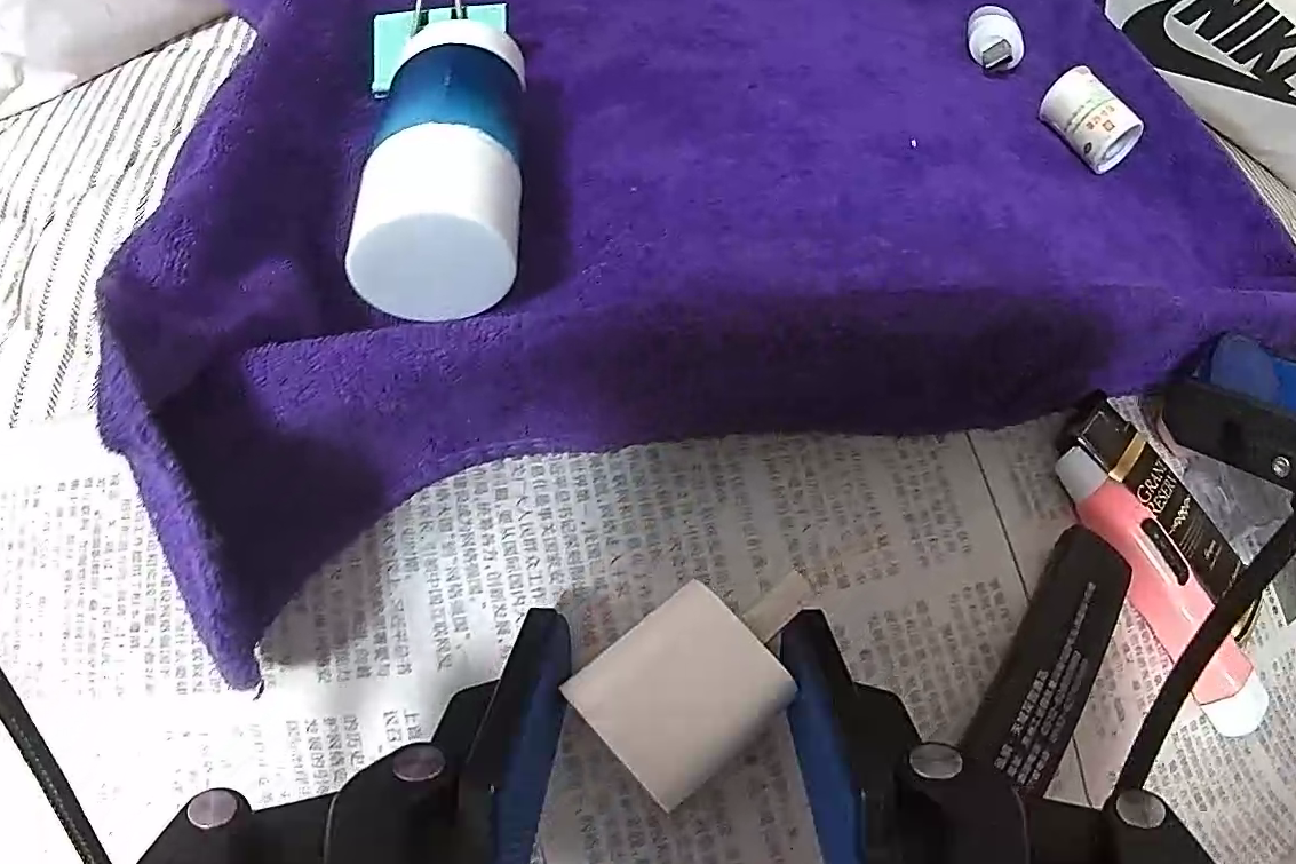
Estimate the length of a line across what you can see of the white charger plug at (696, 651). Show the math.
Physical size ≈ 2.5 cm
Edge pixels: (658, 607), (764, 730)
Size in the image = √((764 − 658)² + (730 − 607)²) = 162 px
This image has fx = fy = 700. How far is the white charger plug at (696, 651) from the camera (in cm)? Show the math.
Distance = focal length × physical size / size in the image = 700 × 2.5 / 162 = 10.8 cm
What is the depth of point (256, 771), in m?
0.10
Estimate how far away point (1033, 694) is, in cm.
12.0
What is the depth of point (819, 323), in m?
0.12
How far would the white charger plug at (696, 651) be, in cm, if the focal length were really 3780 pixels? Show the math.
Distance = focal length × physical size / size in the image = 3780 × 2.5 / 162 = 58.3 cm
